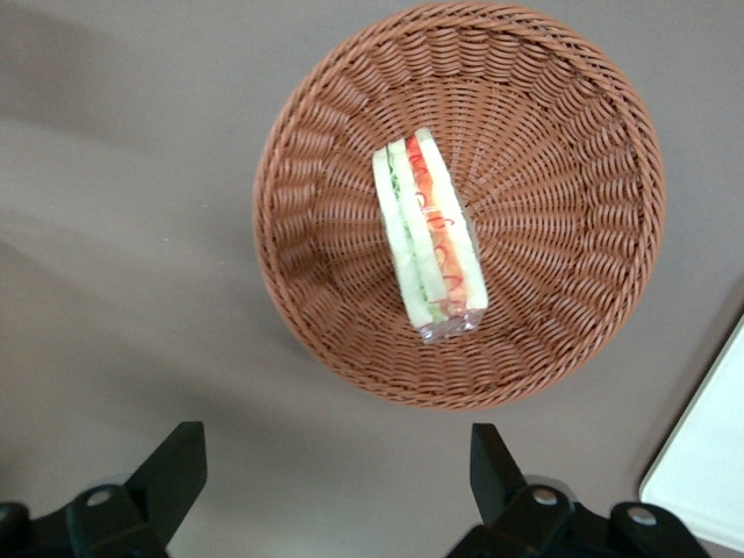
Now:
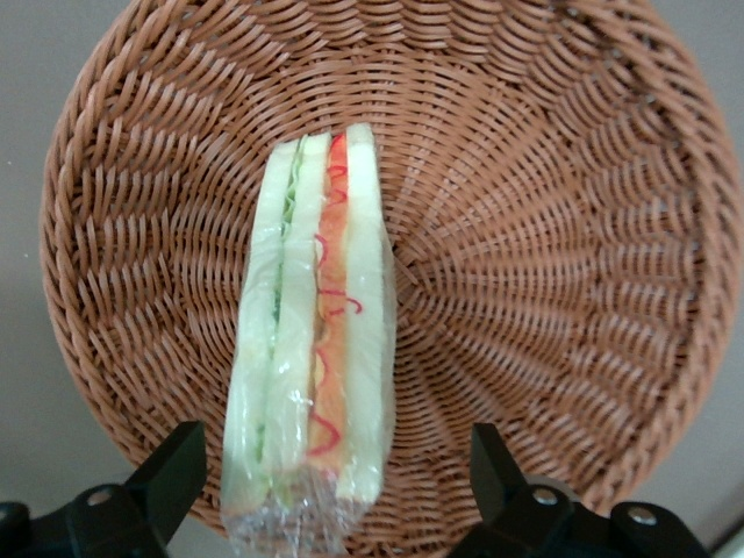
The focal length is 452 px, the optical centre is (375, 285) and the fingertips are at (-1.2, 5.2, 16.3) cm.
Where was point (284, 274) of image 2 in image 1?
[406, 217]
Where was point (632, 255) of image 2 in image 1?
[600, 165]
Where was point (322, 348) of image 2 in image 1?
[439, 244]
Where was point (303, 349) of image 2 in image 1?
[430, 248]
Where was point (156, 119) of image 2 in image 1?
[303, 154]
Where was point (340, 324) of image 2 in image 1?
[445, 232]
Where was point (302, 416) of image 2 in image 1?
[440, 277]
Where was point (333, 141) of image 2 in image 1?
[407, 142]
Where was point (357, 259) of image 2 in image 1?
[443, 199]
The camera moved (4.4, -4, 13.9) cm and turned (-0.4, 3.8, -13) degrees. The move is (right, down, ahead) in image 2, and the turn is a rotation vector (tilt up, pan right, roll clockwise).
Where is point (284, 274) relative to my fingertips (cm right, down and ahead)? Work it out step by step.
In image 1: (406, 217)
Lens distortion: small
Corrected for the turn = (406, 217) rotated by (0.4, -3.8, 13) degrees = (391, 219)
Disparity in x = 391 - 284 = 107 px
Pixels from centre = 391 - 375 = 16 px
Depth = (focal length × move right - pixels from centre × move ahead) / disparity = (452 × 4.4 - 16 × 13.9) / 107 = (1988.8 - 222.4) / 107 = 1766.4 / 107 = 16.5 cm
Right of the camera = (x - centre x) × depth / focal length = (284 - 375) × 16.5 / 452 = -3.3 cm
Down from the camera = (y - centre y) × depth / focal length = (274 - 285) × 16.5 / 452 = -0.4 cm
Offset = (right, down, depth) - fingertips = (-3.3, -0.4, 16.5) - (-1.2, 5.2, 16.3) = (-2.1, -5.6, 0.2) cm
Between the fingers? no
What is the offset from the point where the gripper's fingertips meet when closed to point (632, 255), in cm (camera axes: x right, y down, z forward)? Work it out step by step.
In image 1: (600, 165)
Lens distortion: small
Corrected for the turn = (600, 165) rotated by (0.4, -3.8, 13) degrees = (585, 214)
Disparity in x = 585 - 632 = -47 px
Pixels from centre = 585 - 375 = 210 px
Depth = (focal length × move right - pixels from centre × move ahead) / disparity = (452 × 4.4 - 210 × 13.9) / (-47) = (1988.8 - 2919) / (-47) = -930.2 / (-47) = 19.8 cm
Right of the camera = (x - centre x) × depth / focal length = (632 - 375) × 19.8 / 452 = 11.3 cm
Down from the camera = (y - centre y) × depth / focal length = (255 - 285) × 19.8 / 452 = -1.3 cm
Offset = (right, down, depth) - fingertips = (11.3, -1.3, 19.8) - (-1.2, 5.2, 16.3) = (12.5, -6.5, 3.5) cm
Between the fingers? no
